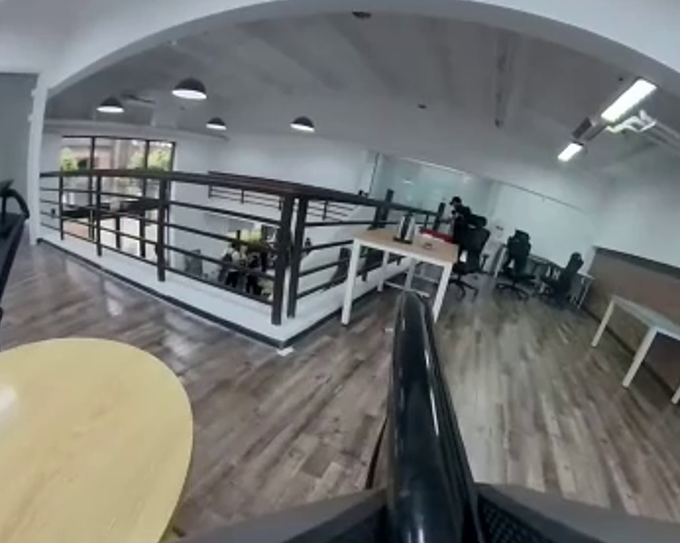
[request] Determine whether the point at (671, 120) or the point at (339, 422) is closer to the camera.
[reply] point at (339, 422)
[request] From this vantage point, how far off is the point at (470, 225)? In centimeters, please. Number only.
[reply] 375
[request] What's the range from the camera to the point at (521, 475)? In centimeters, please. Number only.
[reply] 99
[request] Is the point at (671, 156) less than 680 centimeters from the camera?
[reply] yes
[request] Give the depth of the point at (576, 343) relative to the camera. In centimeters, please. Number only.
[reply] 283
[request] Please report the distance between the lens and the point at (586, 414). In centimeters, please. Number only.
[reply] 146
[request] Between the point at (671, 156) and the point at (671, 120), how far is it? In centimeters, please. Number only.
[reply] 158
